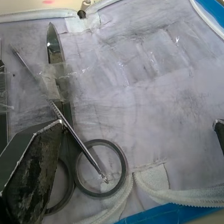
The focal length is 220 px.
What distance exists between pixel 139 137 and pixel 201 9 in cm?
10.7

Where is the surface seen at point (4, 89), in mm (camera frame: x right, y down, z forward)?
(-61, -13, 126)

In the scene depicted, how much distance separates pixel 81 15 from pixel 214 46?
0.327ft

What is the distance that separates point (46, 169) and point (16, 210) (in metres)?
0.023

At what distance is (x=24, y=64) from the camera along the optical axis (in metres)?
0.139

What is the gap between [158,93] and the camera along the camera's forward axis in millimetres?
116

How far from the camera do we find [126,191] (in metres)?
0.091

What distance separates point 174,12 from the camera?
0.152 meters

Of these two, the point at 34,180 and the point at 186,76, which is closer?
the point at 34,180

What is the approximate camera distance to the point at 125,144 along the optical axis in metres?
0.103

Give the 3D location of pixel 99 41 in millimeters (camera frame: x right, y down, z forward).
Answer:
(-8, -47, 148)

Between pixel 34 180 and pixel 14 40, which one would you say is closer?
pixel 34 180

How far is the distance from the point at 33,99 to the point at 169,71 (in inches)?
3.08

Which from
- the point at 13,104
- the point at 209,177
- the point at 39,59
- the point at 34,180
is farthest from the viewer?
the point at 39,59

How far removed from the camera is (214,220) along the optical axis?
0.085 metres

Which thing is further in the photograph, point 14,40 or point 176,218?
point 14,40

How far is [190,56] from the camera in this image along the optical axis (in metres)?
0.131

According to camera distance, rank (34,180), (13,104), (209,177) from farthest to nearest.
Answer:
(13,104) > (209,177) > (34,180)

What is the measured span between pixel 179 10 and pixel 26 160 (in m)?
0.141

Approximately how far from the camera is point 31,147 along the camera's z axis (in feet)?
0.228

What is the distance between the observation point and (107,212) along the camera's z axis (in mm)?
87

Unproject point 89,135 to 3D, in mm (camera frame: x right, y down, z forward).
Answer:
(-11, 12, 107)
